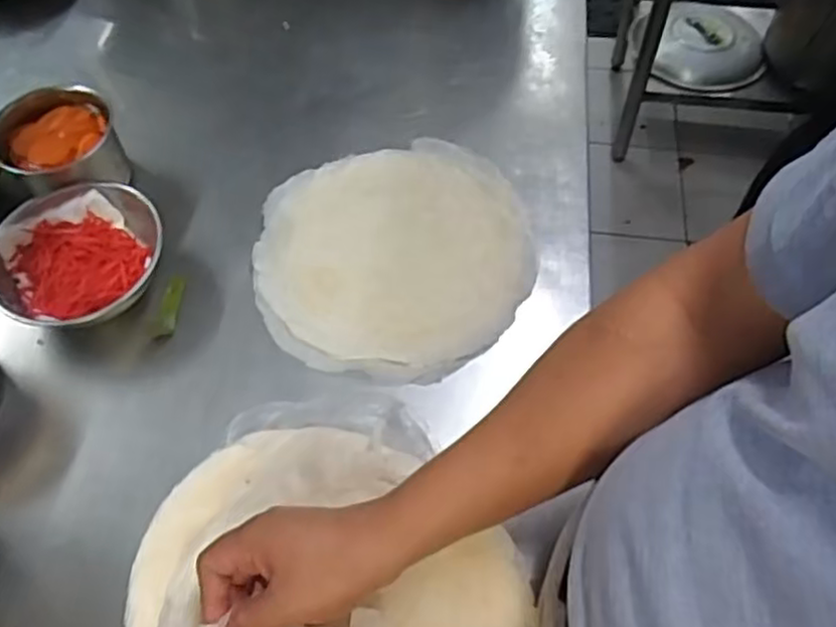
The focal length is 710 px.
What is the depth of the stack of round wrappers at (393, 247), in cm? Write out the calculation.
Edges: (252, 261), (537, 261)
Actual size ≈ 28.4 cm
Size in pixels = 537 - 252 = 285 px
Distance from the camera = focal length · actual size / size in pixels = 710 · 28.4 / 285 = 70.8 cm
